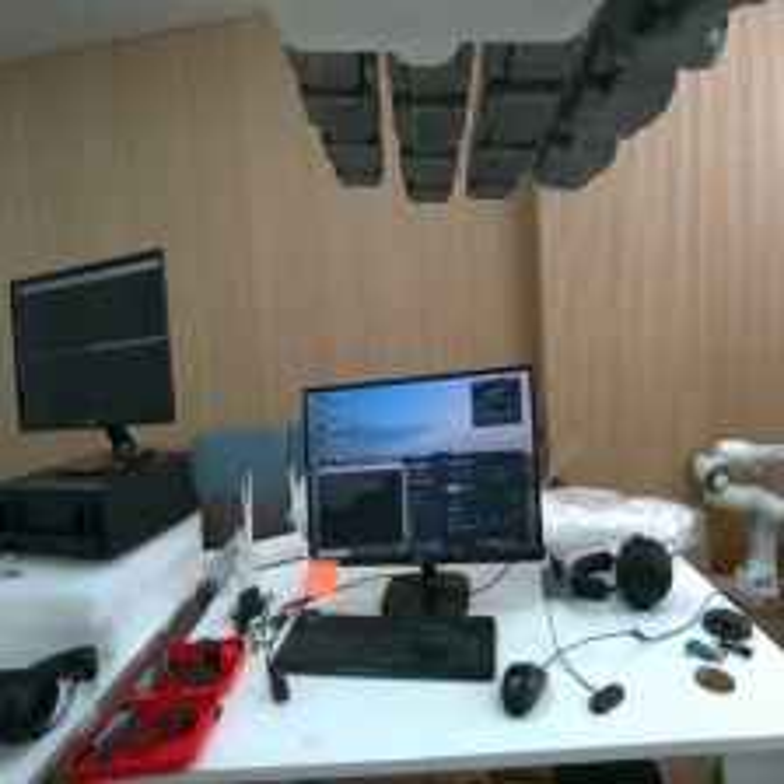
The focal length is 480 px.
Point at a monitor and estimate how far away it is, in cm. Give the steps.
Position in the image: (432, 470)
Endpoints: (311, 500), (538, 488)
Span in pixels = √((538 - 311)² + (500 - 488)²) = 227 px
Real span ≈ 52.8 cm
Distance = focal length × real span / span in pixels = 480 × 52.8 / 227 = 111.6 cm
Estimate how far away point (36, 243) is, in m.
2.885
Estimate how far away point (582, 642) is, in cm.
93.2
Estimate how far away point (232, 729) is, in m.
0.825
